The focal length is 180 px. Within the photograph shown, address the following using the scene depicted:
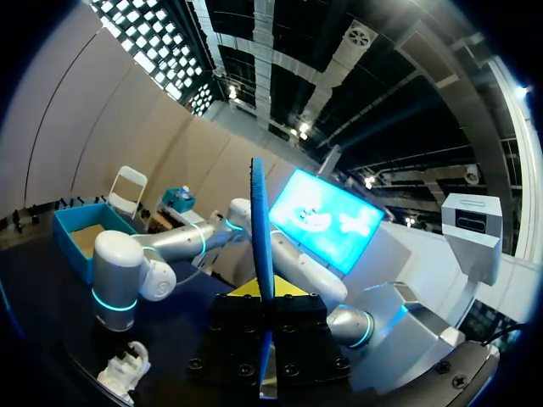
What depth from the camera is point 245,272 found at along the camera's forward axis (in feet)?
7.51

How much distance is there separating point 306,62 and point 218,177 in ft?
10.46

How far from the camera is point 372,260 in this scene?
2.12 m

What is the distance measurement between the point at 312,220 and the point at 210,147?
5.799ft

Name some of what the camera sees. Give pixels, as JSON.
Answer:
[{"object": "insole", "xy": [261, 221]}]

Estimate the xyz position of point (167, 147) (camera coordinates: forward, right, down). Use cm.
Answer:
(245.8, -166.8, -97.2)

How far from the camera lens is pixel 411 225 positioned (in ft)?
20.04

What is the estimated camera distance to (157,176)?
8.105 feet

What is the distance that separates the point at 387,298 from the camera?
394 millimetres

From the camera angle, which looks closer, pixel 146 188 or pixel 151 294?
pixel 151 294

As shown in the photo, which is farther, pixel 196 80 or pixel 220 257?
pixel 196 80

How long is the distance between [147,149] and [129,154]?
314 millimetres

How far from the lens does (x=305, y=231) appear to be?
1.71 m

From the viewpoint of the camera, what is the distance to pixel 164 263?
0.33 meters

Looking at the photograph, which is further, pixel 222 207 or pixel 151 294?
pixel 222 207

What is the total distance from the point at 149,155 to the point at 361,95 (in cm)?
455.4

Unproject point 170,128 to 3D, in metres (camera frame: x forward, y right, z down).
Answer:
(2.287, -1.561, -1.237)

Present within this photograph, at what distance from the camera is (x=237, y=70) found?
190.96 inches
